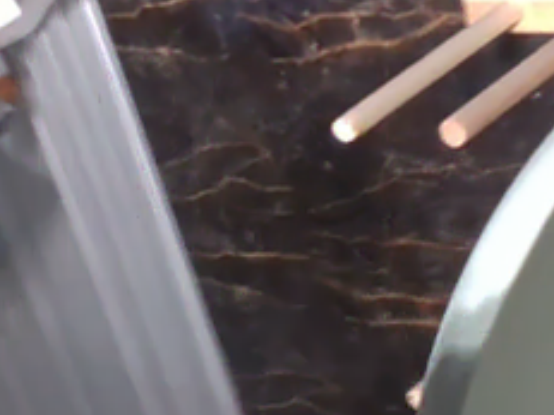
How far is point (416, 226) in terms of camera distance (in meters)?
0.520

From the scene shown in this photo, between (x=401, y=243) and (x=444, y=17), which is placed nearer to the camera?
(x=444, y=17)

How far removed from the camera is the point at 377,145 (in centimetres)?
51.1

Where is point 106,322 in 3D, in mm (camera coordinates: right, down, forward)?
(-119, 80, 748)

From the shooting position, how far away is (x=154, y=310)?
2.297 ft

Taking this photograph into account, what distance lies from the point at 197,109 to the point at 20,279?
28.5 centimetres

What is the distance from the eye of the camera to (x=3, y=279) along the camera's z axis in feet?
2.669

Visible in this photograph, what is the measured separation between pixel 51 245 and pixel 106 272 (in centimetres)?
5.4

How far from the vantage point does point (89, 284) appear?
2.423 feet

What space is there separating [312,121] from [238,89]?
4.6cm

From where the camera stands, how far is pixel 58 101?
662mm

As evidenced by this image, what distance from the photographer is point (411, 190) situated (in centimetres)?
51.1

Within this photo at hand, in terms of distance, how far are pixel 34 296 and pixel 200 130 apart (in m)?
0.273

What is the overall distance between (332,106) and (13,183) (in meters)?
0.305

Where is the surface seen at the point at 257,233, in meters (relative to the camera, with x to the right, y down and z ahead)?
(-0.011, 0.015, 0.596)

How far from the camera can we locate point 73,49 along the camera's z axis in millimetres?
628

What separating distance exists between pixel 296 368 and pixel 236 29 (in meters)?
0.207

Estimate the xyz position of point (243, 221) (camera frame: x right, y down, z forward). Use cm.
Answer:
(-1.9, 0.8, 60.1)

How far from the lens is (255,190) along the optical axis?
22.90 inches
